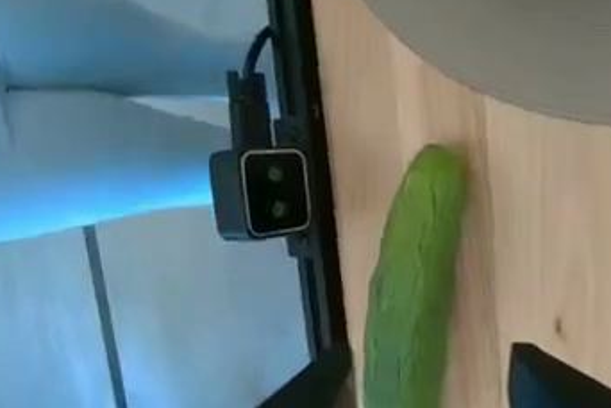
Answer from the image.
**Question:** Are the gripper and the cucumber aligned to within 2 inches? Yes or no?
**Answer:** Yes.

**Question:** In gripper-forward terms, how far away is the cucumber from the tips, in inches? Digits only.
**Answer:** 5.9

